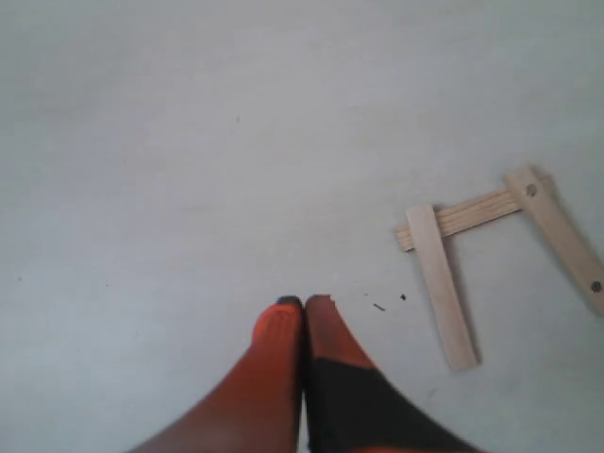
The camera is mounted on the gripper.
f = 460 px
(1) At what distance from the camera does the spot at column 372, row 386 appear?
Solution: around 7.7 cm
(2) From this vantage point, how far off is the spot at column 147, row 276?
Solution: around 33.8 cm
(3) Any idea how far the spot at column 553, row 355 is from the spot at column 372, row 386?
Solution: around 29.1 cm
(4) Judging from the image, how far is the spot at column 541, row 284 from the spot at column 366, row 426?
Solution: around 30.2 cm
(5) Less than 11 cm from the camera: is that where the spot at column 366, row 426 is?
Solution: yes
